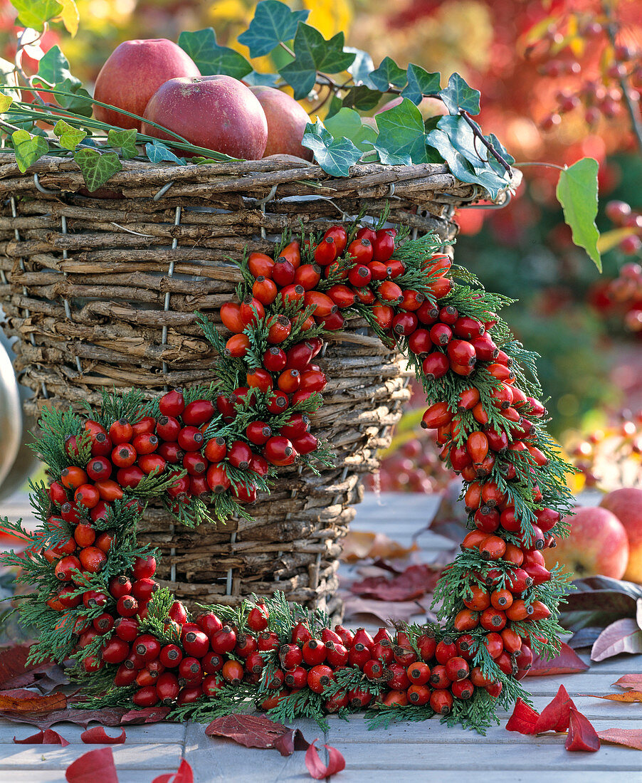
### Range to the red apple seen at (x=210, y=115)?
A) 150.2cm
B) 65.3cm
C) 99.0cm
B

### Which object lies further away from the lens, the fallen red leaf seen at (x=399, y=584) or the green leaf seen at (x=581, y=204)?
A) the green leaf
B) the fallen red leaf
B

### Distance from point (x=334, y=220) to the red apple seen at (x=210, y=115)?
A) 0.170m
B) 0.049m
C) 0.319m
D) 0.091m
D

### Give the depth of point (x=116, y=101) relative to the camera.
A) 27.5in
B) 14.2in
A

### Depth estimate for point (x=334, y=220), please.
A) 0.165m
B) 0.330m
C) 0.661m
C

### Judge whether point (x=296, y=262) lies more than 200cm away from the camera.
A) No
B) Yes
A

